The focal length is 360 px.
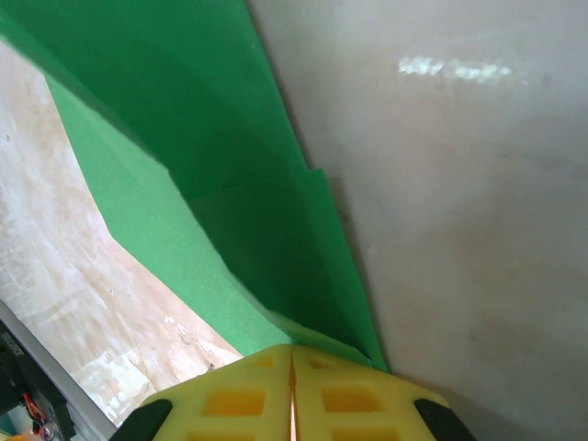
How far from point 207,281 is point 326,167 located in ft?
0.183

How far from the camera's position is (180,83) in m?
0.076

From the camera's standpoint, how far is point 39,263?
0.210 meters

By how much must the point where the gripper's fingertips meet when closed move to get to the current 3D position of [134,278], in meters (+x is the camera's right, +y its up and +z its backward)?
(-0.061, 0.015, -0.042)

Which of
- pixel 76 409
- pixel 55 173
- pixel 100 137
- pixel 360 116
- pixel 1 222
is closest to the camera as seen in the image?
pixel 360 116

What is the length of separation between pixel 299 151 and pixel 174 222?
5.1 centimetres

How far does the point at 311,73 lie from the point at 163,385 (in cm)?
14.4

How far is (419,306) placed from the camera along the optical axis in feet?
0.205

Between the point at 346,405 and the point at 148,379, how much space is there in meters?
0.123

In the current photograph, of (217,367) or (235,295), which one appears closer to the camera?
(235,295)

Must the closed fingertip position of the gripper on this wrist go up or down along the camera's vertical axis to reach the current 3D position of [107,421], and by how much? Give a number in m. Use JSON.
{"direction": "down", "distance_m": 0.101}

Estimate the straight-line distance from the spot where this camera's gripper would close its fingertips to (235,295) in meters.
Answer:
0.023

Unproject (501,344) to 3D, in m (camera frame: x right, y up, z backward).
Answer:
(0.032, -0.019, -0.056)

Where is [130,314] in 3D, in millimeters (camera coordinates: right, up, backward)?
(-68, -37, -149)

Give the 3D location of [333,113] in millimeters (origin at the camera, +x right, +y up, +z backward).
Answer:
(7, 19, -61)

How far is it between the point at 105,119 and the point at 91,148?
0.022 meters

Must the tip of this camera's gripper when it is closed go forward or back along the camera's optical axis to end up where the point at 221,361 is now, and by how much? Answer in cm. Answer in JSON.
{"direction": "forward", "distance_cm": 2.2}

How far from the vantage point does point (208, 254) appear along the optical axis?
0.098 m

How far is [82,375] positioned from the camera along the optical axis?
0.777 ft

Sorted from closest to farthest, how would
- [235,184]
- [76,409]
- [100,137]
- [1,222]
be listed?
[235,184] < [100,137] < [1,222] < [76,409]

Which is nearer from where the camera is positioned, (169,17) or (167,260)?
(169,17)

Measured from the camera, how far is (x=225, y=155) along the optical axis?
0.077 m

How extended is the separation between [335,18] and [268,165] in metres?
0.028

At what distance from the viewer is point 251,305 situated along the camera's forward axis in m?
0.093

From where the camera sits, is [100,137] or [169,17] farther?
[100,137]

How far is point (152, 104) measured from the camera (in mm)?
85

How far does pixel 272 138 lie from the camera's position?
0.069 metres
